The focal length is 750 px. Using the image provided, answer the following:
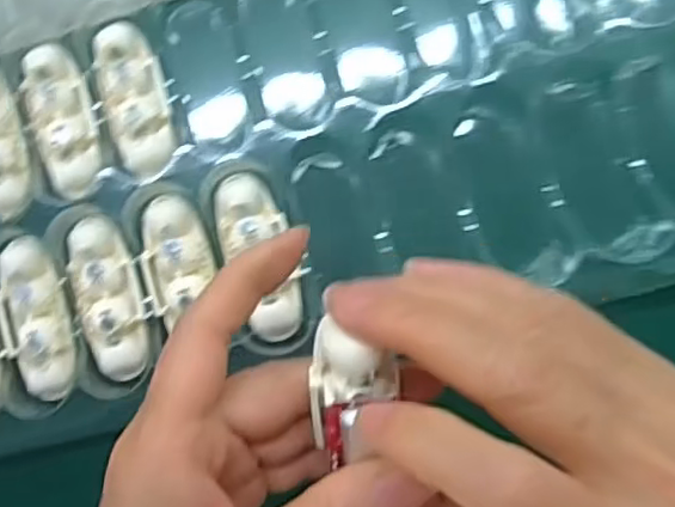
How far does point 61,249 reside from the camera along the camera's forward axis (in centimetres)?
28.5

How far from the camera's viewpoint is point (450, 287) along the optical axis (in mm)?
210

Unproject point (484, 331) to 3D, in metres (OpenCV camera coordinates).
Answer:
(0.033, 0.018, 0.194)

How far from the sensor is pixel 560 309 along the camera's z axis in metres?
0.211

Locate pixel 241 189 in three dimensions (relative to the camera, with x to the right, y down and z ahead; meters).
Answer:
(-0.038, -0.025, 0.289)

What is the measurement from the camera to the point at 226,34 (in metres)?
0.295

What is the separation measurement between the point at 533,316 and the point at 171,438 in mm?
98

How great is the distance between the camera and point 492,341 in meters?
0.192

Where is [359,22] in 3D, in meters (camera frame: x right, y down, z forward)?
(0.007, -0.092, 0.299)

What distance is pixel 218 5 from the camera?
294 millimetres

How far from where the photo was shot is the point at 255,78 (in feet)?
0.981

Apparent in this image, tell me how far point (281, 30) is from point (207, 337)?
145 mm

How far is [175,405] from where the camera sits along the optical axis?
20.1 centimetres

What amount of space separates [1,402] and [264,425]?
0.388ft

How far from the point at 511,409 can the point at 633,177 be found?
14.4cm

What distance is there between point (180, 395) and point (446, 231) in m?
0.133

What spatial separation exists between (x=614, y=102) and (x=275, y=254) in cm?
15.6

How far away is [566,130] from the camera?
0.304 m
